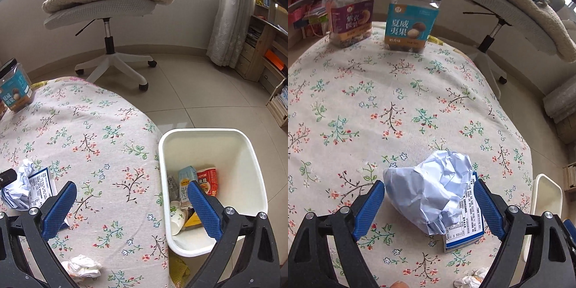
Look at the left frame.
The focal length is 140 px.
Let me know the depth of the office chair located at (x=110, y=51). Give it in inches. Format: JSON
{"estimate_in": 26.0}

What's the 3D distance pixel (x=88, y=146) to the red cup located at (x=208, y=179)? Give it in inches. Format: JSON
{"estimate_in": 13.0}

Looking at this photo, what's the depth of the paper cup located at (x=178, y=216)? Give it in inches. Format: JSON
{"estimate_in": 12.2}

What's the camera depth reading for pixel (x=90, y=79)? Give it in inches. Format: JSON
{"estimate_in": 25.8}

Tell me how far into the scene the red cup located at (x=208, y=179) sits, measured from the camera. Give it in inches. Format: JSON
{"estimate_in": 14.1}

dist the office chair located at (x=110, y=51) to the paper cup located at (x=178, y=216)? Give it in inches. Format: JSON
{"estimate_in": 34.0}

